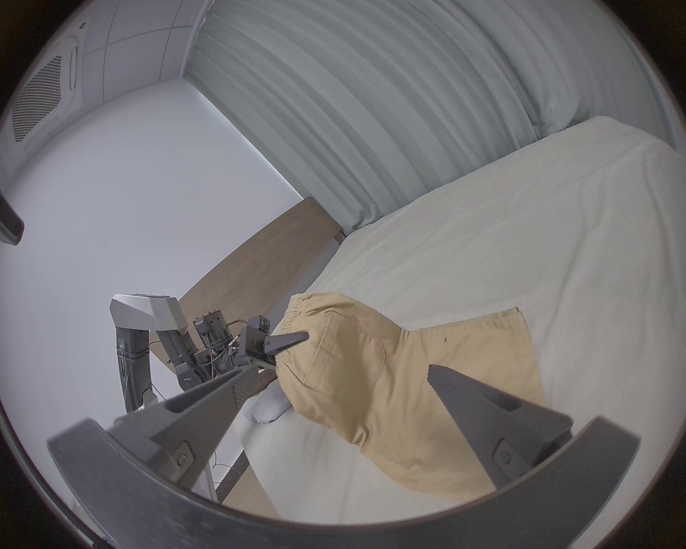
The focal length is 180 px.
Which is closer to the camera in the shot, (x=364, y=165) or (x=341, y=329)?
(x=341, y=329)

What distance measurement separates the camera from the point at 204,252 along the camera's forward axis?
3.109 feet

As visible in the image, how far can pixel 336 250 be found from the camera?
4.881 feet

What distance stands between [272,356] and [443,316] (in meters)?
0.327

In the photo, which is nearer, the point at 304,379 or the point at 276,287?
the point at 304,379

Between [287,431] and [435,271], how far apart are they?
21.93 inches

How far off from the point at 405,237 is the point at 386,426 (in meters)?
0.695

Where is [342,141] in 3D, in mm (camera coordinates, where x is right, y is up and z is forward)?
(5, 883, 1069)

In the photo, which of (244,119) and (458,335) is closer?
(458,335)

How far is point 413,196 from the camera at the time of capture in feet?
3.658

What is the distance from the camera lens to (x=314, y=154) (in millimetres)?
1195

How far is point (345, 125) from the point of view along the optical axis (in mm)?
980

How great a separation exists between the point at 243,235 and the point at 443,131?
135.1 centimetres

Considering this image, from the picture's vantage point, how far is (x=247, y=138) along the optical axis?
1.247m

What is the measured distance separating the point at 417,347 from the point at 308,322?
0.200 meters

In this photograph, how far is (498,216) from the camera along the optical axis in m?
0.423

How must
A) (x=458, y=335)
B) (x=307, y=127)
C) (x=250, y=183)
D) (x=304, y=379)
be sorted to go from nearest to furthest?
1. (x=304, y=379)
2. (x=458, y=335)
3. (x=307, y=127)
4. (x=250, y=183)

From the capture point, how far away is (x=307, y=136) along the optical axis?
112.2 centimetres

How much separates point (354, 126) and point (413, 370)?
125.1 centimetres

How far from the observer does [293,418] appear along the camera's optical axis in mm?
386

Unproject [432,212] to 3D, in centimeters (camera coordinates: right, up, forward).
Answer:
(41.4, 28.9, 77.8)

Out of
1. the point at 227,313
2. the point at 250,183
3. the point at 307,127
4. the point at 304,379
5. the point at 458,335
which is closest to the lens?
the point at 304,379

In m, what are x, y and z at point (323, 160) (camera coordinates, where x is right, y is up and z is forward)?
(-0.137, 0.829, 1.214)
